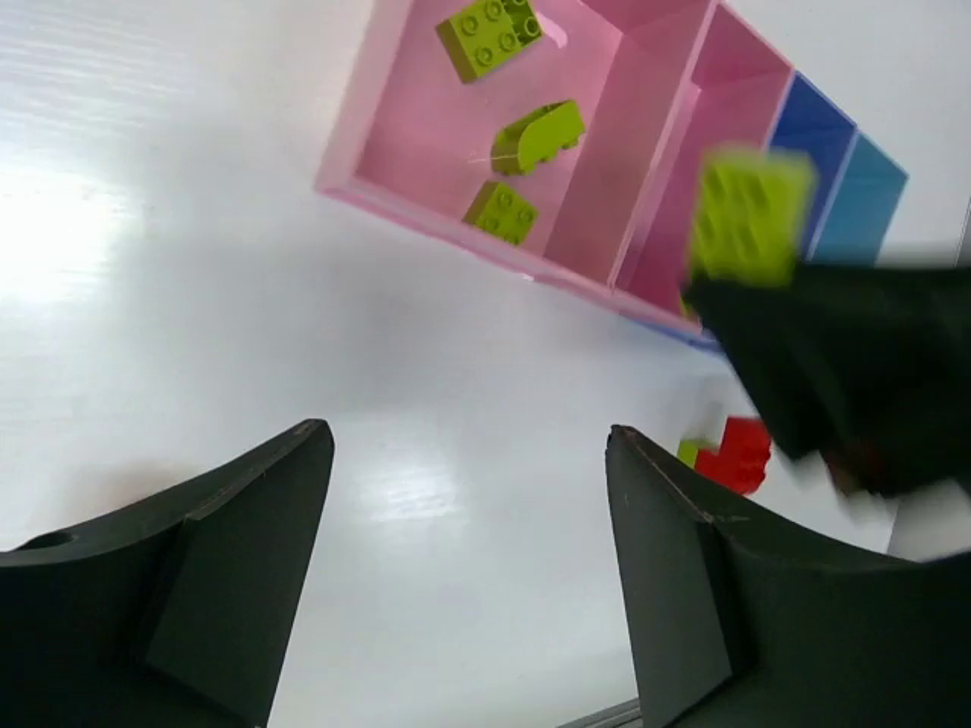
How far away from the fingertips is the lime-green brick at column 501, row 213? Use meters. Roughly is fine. 0.22 meters in a straight line.
